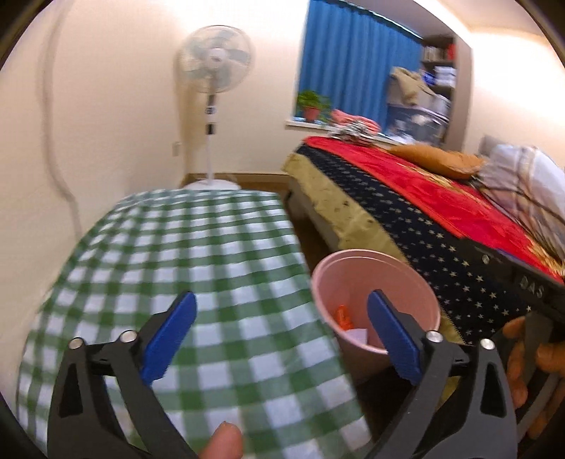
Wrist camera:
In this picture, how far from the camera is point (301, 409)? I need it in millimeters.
165

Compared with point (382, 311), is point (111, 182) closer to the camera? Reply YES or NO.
NO

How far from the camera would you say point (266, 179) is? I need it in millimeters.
1672

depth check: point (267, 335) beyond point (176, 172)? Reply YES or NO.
NO

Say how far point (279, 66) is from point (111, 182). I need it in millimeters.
1364

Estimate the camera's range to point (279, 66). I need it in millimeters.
1225

